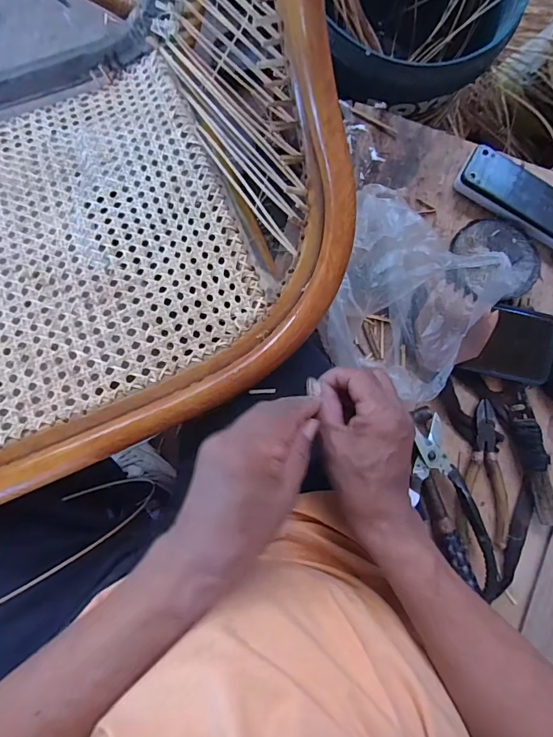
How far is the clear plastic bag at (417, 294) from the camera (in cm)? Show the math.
Edges: (357, 192), (515, 284)
Real size across the line of sight ≈ 18.6 cm
Size in the image = √((515 - 357)² + (284 - 192)²) = 183 px
Focal length ≈ 420 px
Distance = focal length × real size / size in the image = 420 × 18.6 / 183 = 42.7 cm
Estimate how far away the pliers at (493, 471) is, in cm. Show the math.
Edges: (484, 398), (498, 551)
Real size across the line of sight ≈ 17.7 cm
Size in the image = √((498 - 484)² + (551 - 398)²) = 154 px
Distance = focal length × real size / size in the image = 420 × 17.7 / 154 = 48.3 cm
